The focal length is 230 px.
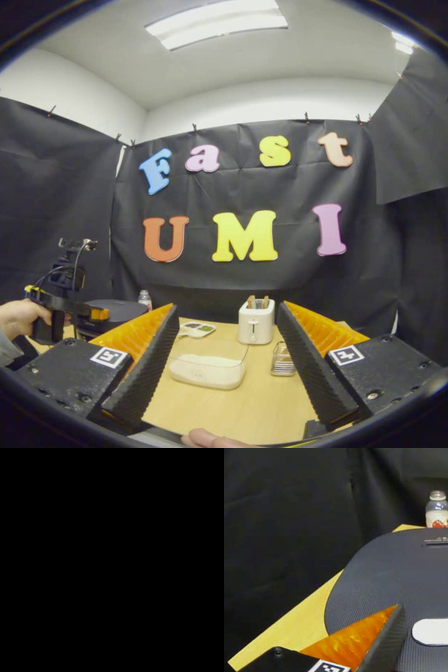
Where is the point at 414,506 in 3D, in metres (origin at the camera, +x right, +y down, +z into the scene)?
(0.294, -0.233, 0.817)

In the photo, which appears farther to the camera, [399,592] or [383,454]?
[383,454]

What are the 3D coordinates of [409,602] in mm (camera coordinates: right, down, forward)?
(58, 40, 181)

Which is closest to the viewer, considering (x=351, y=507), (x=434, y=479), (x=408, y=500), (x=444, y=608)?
(x=444, y=608)

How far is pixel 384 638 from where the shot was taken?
4.91 inches

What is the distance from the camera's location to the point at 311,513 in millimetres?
888

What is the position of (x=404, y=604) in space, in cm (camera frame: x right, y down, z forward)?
(5.3, 4.2, 18.1)

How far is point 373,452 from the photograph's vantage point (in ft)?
2.703

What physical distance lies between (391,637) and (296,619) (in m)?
0.425

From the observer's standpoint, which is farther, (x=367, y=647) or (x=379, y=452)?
(x=379, y=452)

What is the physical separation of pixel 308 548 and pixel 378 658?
2.749 ft

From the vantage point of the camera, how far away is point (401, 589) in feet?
0.648

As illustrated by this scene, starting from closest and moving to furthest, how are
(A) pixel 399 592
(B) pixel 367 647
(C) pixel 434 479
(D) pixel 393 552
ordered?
(B) pixel 367 647, (A) pixel 399 592, (D) pixel 393 552, (C) pixel 434 479

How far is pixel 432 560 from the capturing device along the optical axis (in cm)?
21.8

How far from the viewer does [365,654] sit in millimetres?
111

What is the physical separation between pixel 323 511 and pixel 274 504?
0.214m

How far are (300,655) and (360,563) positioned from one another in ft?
0.532

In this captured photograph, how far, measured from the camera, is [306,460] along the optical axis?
79.8cm

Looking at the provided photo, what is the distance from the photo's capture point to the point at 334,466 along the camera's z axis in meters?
0.856

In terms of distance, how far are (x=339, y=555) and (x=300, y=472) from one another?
16.35 inches

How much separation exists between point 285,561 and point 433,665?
82.4 centimetres

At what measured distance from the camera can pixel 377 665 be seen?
10.8 centimetres

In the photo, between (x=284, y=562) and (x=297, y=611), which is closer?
(x=297, y=611)
